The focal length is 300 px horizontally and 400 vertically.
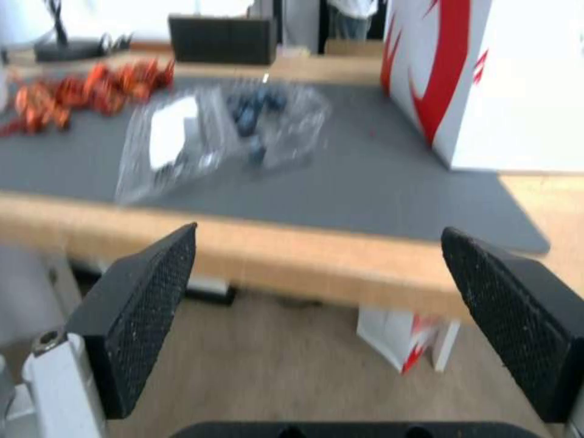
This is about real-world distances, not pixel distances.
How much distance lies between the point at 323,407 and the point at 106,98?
0.873m

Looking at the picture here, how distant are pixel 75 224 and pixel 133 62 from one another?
592 millimetres

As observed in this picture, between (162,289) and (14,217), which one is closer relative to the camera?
(162,289)

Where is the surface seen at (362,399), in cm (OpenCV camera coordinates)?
(23.0, 44.0, 97.2)

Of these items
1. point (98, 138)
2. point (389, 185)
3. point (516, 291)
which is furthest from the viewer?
point (98, 138)

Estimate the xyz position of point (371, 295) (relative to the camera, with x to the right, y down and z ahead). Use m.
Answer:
(0.055, 0.038, 0.205)

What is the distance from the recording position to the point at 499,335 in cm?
8.9

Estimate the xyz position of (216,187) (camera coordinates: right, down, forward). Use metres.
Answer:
(-0.074, -0.026, 0.282)

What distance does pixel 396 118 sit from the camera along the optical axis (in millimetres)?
426

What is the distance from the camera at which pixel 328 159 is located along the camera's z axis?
32.7 cm

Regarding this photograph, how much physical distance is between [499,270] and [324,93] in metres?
0.462

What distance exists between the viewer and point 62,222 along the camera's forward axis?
0.242 m

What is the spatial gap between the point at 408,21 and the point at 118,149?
0.381m

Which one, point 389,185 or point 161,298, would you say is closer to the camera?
point 161,298

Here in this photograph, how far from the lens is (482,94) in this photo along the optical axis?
276mm

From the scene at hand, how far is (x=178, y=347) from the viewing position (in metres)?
1.101

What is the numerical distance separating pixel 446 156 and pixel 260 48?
48.0cm

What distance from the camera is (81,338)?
2.57 inches

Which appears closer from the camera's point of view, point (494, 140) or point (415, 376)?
point (494, 140)

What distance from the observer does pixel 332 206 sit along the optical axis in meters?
0.259

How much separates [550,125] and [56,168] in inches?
19.94

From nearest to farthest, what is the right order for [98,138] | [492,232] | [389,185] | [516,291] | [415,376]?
[516,291] → [492,232] → [389,185] → [98,138] → [415,376]

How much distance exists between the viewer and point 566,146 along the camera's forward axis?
297mm
